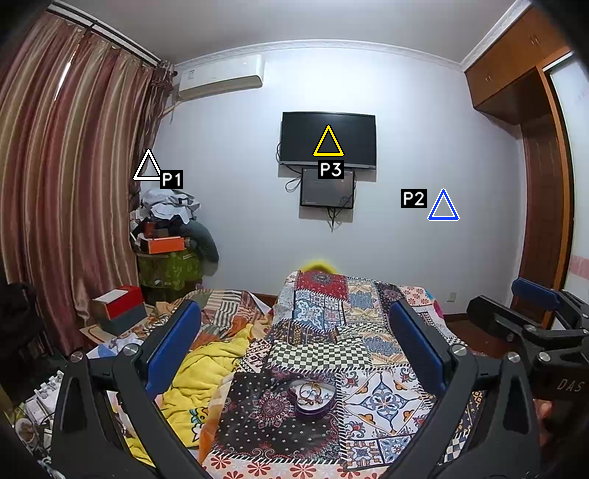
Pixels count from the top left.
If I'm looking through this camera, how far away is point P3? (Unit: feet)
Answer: 5.2
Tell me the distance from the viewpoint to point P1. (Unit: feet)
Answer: 6.0
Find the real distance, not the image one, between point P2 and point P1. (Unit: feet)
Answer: 9.1
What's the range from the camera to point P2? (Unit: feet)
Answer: 5.2
